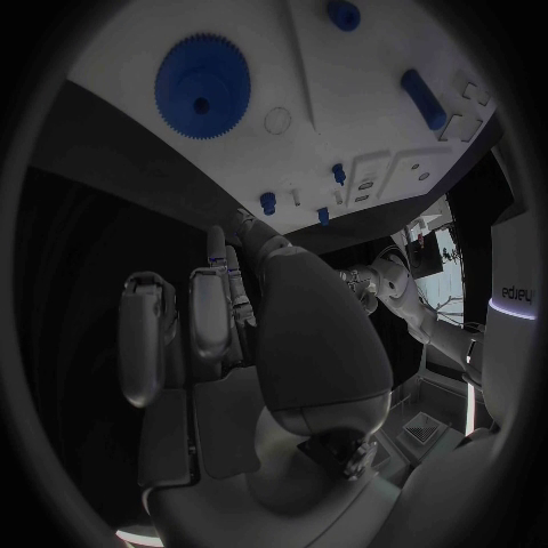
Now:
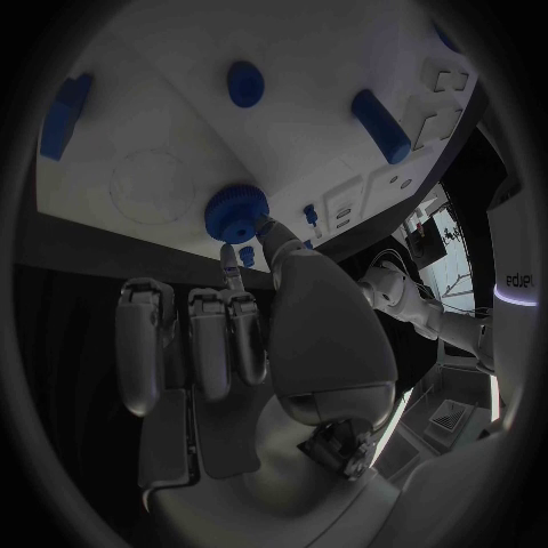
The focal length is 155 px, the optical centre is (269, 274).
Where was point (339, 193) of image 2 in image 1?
[369, 160]
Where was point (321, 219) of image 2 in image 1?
[346, 183]
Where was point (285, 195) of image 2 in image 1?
[323, 144]
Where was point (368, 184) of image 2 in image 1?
[393, 163]
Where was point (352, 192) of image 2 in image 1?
[379, 164]
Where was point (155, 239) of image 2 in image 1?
[185, 149]
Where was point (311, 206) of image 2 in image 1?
[340, 165]
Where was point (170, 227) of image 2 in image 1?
[206, 138]
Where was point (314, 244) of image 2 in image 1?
[330, 215]
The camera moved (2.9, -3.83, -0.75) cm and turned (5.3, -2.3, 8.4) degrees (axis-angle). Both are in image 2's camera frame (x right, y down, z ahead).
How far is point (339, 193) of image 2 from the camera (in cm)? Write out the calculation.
In image 1: (369, 160)
Lens distortion: too large to triangulate
Estimated depth ~ 15.6 cm
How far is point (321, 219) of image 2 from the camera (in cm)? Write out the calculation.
In image 1: (346, 183)
Lens distortion: too large to triangulate
Estimated depth ~ 21.5 cm
